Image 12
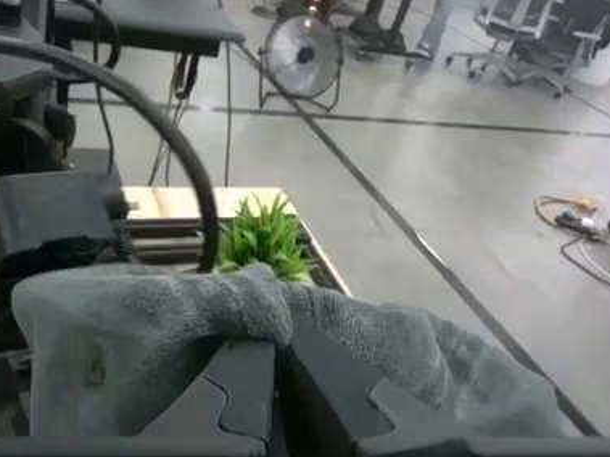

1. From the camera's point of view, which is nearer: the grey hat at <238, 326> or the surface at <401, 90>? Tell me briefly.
The grey hat at <238, 326>, I think.
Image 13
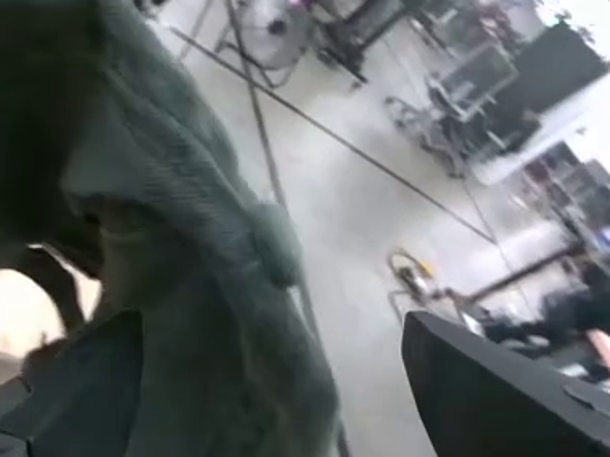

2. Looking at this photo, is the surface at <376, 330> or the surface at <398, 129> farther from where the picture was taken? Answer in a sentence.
The surface at <398, 129> sits farther back.
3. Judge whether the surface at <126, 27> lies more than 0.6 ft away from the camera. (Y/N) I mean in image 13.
N.
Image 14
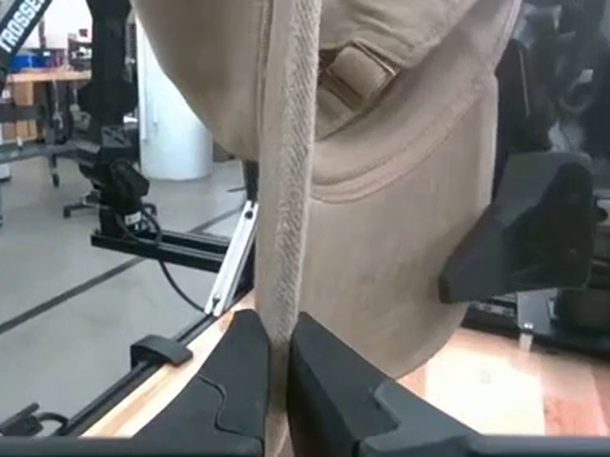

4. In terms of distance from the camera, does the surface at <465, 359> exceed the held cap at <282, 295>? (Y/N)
Y.
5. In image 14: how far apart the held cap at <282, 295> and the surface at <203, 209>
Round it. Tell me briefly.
~12 ft
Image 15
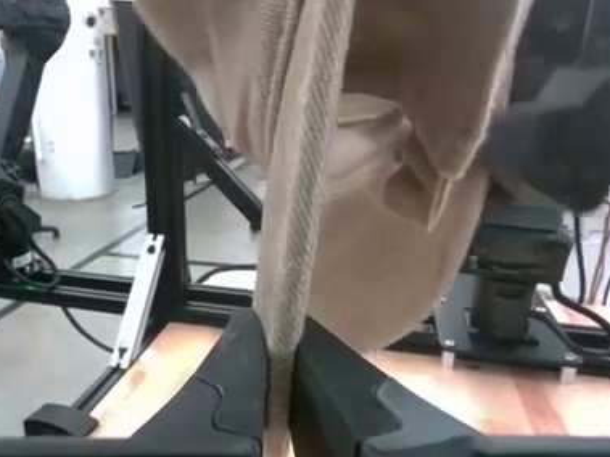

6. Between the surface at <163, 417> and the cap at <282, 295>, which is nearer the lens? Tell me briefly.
The surface at <163, 417>, it seems.
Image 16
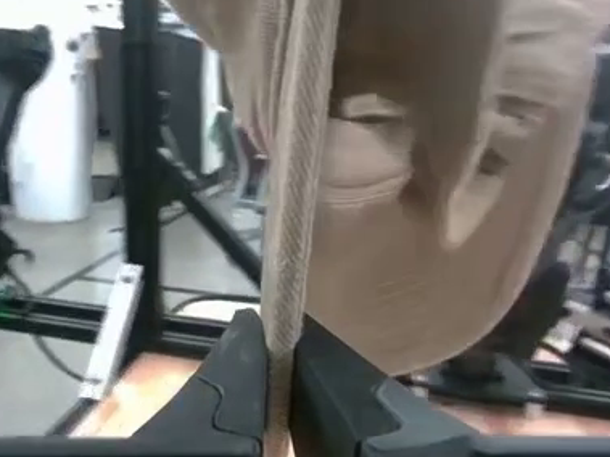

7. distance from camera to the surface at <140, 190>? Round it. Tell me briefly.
About 2 ft from the camera.
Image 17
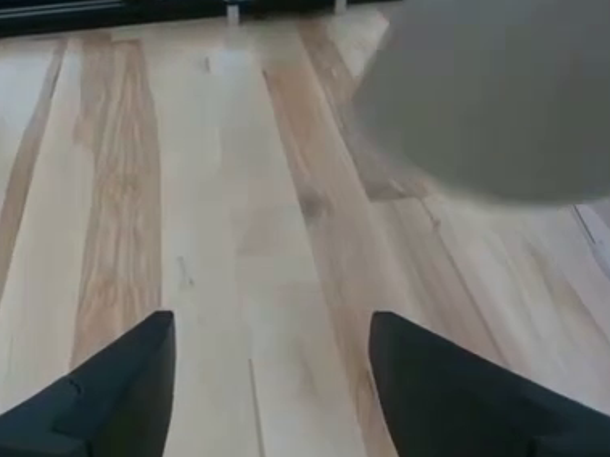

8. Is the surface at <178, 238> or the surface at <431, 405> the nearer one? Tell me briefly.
The surface at <431, 405>, it seems.
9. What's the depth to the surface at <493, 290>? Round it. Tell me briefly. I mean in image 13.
13 ft, roughly.
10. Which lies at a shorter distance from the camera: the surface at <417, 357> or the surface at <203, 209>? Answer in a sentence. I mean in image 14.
It looks like the surface at <417, 357> is nearer.
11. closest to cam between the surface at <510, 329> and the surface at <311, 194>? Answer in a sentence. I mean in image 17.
The nearer one is the surface at <510, 329>.
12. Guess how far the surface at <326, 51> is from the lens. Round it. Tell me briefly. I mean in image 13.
Looks like 16 ft.
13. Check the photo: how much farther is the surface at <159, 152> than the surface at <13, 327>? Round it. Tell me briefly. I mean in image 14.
Close to 8 ft.
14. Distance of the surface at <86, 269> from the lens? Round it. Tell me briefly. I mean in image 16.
11 ft.
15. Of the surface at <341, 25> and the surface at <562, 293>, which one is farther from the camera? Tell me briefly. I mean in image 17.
the surface at <341, 25>
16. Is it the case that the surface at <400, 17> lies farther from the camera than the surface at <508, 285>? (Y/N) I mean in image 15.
N.
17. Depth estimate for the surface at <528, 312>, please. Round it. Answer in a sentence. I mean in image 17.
Its depth is about 1 ft.
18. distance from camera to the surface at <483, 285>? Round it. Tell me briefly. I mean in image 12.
Close to 8 ft.
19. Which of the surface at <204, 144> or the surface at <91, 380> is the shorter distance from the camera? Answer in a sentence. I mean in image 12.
It looks like the surface at <91, 380> is nearer.
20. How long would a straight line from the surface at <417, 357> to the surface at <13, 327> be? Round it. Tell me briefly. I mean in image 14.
approx 8 ft
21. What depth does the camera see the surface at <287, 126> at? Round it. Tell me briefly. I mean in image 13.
Around 11 ft.
